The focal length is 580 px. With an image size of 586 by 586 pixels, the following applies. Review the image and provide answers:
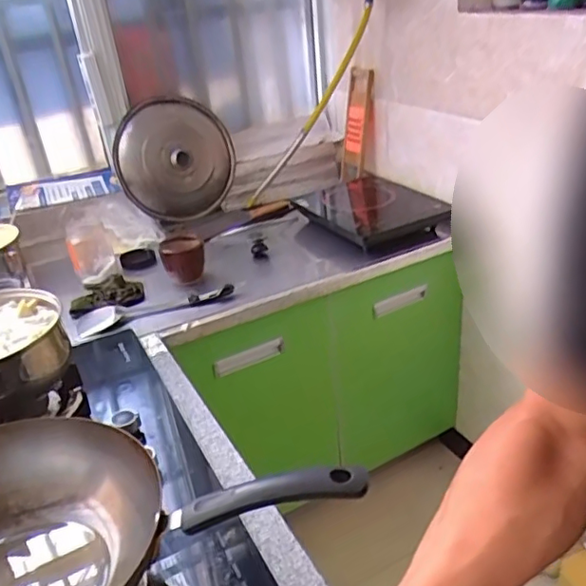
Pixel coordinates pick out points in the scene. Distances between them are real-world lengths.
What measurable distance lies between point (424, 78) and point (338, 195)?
0.432 m

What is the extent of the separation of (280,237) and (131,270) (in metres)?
0.372

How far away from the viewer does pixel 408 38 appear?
146.8cm

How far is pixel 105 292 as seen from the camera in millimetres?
1286

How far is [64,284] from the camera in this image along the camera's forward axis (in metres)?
1.519

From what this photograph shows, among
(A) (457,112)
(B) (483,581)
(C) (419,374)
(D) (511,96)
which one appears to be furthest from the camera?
(C) (419,374)

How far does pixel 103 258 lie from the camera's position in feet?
4.542

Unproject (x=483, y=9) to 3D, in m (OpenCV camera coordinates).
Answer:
(0.418, -0.619, 1.282)

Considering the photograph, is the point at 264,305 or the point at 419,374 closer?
the point at 264,305

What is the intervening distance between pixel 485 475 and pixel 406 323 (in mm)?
1113

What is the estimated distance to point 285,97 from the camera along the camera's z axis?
1.787 meters

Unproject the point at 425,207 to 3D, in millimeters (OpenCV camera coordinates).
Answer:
(337, -216, 1474)

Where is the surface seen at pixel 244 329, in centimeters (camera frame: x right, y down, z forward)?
(-10.4, 7.8, 125.4)

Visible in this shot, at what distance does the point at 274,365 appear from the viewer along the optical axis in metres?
1.375

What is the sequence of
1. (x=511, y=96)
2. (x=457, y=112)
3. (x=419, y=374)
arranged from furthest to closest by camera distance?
1. (x=419, y=374)
2. (x=457, y=112)
3. (x=511, y=96)

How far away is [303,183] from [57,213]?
71.0cm

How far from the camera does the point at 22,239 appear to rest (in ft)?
5.026

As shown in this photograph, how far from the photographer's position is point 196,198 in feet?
5.520

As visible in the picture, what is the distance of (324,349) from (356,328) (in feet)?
0.323

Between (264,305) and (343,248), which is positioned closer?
(264,305)

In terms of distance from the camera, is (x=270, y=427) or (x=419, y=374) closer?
(x=270, y=427)

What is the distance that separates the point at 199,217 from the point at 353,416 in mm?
709

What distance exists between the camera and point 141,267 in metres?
1.443
